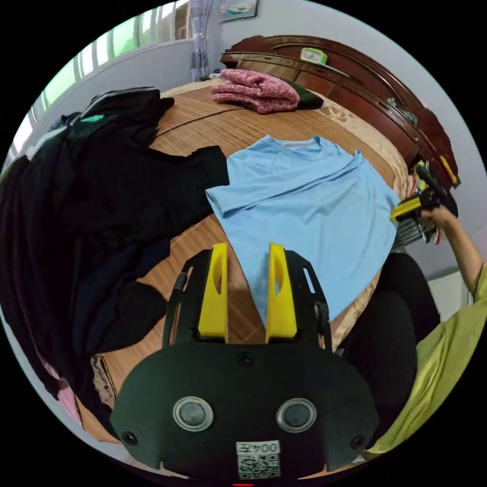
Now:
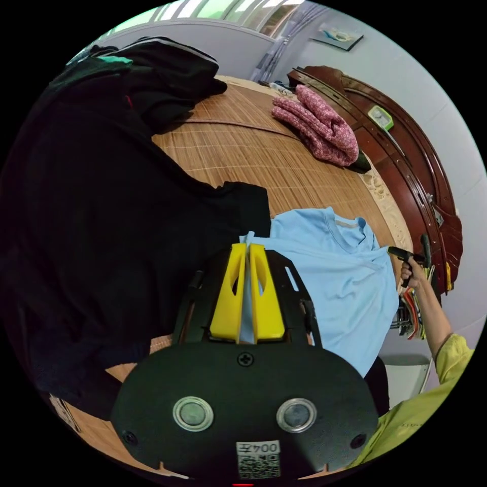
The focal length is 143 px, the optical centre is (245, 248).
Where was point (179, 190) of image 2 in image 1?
[167, 164]
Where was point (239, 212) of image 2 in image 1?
[204, 162]
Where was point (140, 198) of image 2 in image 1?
[148, 171]
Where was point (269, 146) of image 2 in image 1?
[218, 123]
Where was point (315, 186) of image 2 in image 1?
[263, 131]
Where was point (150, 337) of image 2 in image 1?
[168, 237]
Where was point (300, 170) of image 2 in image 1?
[246, 127]
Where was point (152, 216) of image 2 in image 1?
[157, 178]
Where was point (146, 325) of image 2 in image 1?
[164, 227]
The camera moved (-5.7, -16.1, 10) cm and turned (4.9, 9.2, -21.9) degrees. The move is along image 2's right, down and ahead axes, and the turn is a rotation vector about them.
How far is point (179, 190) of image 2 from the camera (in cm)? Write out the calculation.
Same point in image 1: (167, 164)
Lens distortion: too large to triangulate
Estimated depth ≈ 16.2 cm
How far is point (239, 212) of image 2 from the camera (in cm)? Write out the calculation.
Same point in image 1: (204, 162)
Lens distortion: too large to triangulate
Estimated depth ≈ 20.5 cm
